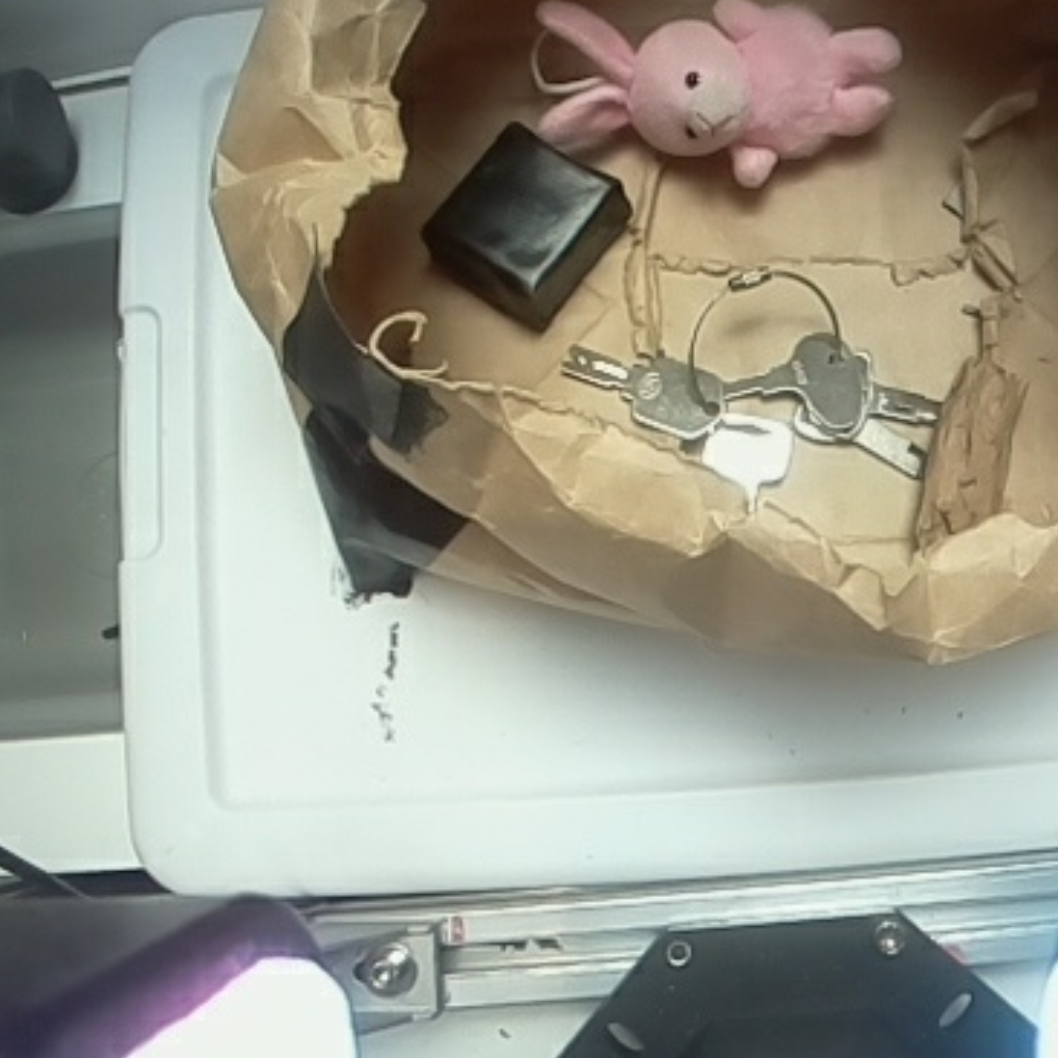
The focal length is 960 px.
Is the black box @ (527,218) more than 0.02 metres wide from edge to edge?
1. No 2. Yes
2. Yes
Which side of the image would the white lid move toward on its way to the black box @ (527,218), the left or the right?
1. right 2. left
2. left
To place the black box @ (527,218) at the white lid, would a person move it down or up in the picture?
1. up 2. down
2. down
